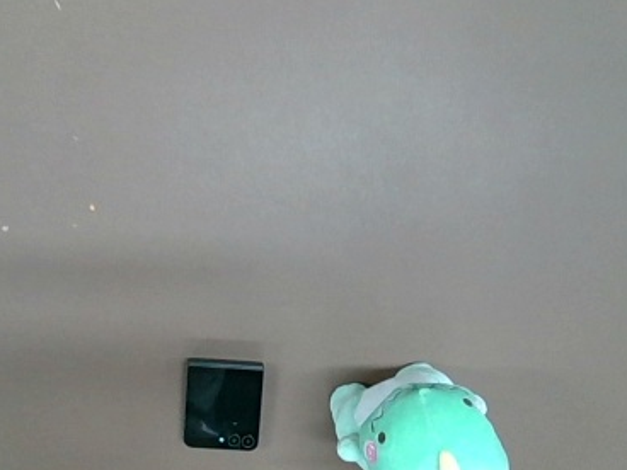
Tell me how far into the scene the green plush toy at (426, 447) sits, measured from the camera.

approx. 0.449 m

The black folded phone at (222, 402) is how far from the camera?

approx. 0.598 m

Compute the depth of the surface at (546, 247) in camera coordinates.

approx. 0.627 m

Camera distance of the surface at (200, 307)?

approx. 0.601 m

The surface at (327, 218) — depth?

approx. 0.606 m

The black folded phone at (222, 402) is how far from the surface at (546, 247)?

approx. 0.332 m

